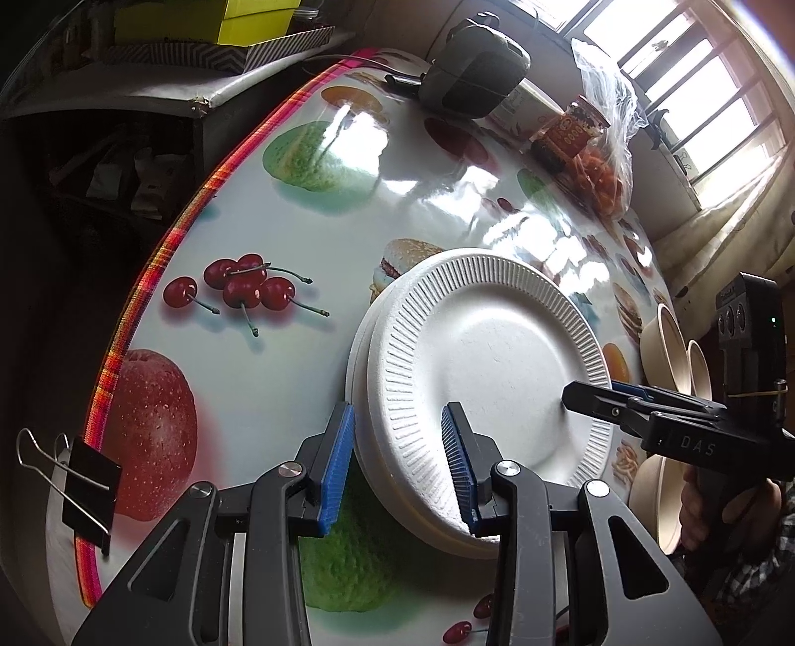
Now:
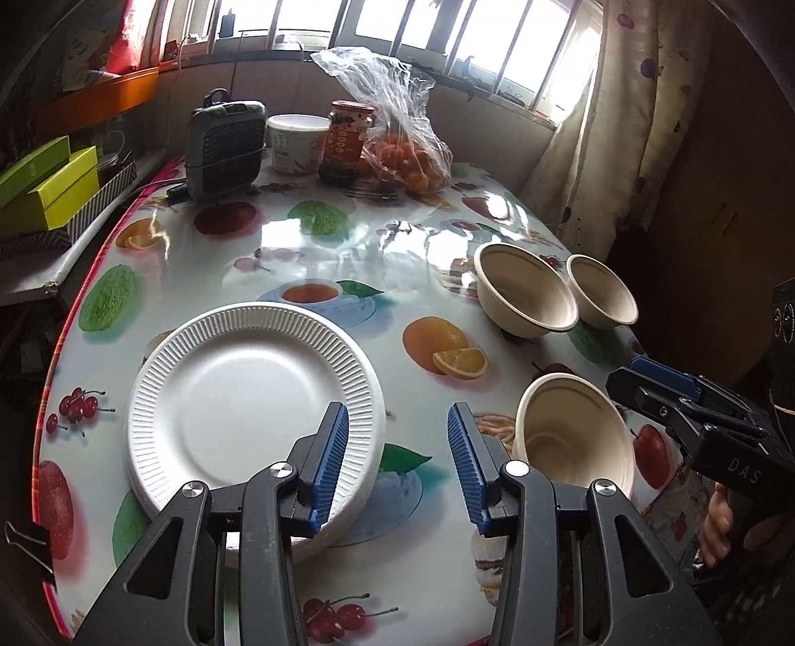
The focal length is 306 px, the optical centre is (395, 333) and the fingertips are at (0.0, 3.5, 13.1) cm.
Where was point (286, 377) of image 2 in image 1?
[550, 360]
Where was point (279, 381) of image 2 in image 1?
[545, 363]
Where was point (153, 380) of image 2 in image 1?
[419, 305]
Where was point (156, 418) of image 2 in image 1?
[416, 358]
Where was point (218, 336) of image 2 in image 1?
[494, 285]
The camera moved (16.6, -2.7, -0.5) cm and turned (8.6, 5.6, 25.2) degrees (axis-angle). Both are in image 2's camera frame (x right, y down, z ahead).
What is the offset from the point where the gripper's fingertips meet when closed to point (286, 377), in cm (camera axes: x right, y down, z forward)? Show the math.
In image 1: (550, 360)
Lens distortion: too large to triangulate
Depth by eye ≈ 20.2 cm
Right of the camera ≈ -7.6 cm
Down from the camera ≈ 3.0 cm
From the fingertips = (right, down, depth) − fingertips = (-7.6, 3.0, 20.2) − (0.0, 3.5, 13.1) = (-7.6, -0.5, 7.1) cm
Would the fingertips close on that exact spot? no
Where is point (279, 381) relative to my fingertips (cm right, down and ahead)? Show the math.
In image 1: (545, 363)
Lens distortion: too large to triangulate
Depth by eye ≈ 20.0 cm
Right of the camera ≈ -8.1 cm
Down from the camera ≈ 3.4 cm
From the fingertips = (right, down, depth) − fingertips = (-8.1, 3.4, 20.0) − (0.0, 3.5, 13.1) = (-8.1, -0.1, 6.9) cm
Would the fingertips close on that exact spot? no
